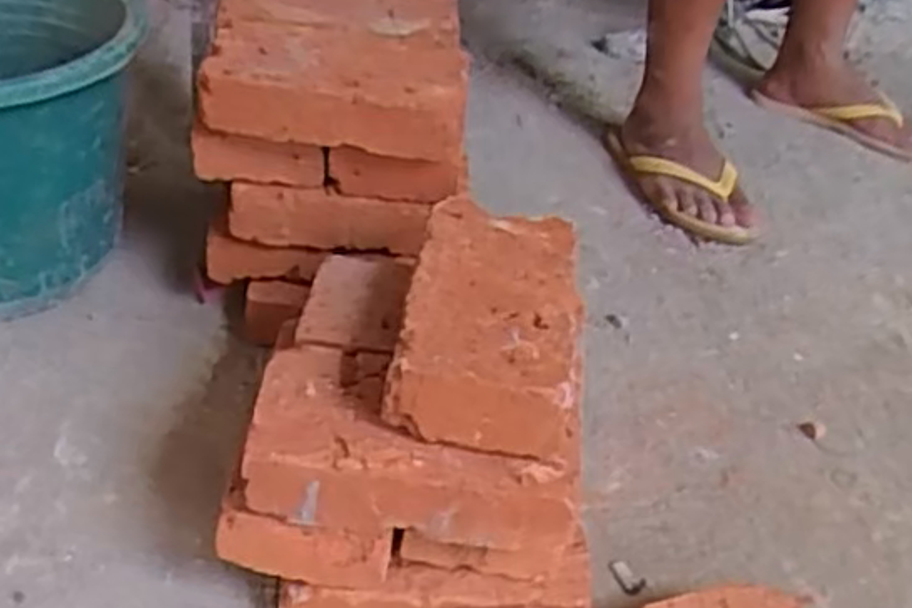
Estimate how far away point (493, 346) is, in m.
0.627
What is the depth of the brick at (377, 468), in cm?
63.0
